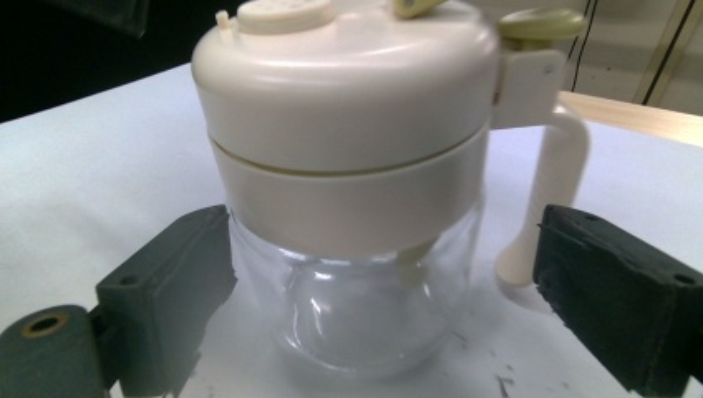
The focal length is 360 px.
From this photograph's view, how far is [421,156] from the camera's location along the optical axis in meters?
0.075

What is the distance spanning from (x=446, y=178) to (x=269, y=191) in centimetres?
4.0

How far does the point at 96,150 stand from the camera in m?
0.289

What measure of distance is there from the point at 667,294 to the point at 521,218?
0.132 metres

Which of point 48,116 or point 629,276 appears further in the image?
point 48,116

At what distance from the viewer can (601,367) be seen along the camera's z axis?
0.128m

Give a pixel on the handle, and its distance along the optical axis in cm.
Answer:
[544, 191], 12.2 cm

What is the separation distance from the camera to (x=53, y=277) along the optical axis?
18.4 centimetres

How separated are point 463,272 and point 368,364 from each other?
0.061 meters

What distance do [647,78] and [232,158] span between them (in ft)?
4.631

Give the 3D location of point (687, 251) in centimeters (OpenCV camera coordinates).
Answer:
(15.5, 2.4, 16.5)

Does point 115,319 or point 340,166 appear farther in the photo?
point 340,166

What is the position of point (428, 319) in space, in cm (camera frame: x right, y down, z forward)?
(3.2, 5.0, 14.9)

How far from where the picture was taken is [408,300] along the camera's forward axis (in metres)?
0.157

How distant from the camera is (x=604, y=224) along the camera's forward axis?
3.25 inches

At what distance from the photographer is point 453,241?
0.183 metres

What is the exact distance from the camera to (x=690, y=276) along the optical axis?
65mm

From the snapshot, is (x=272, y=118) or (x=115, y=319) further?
(x=272, y=118)
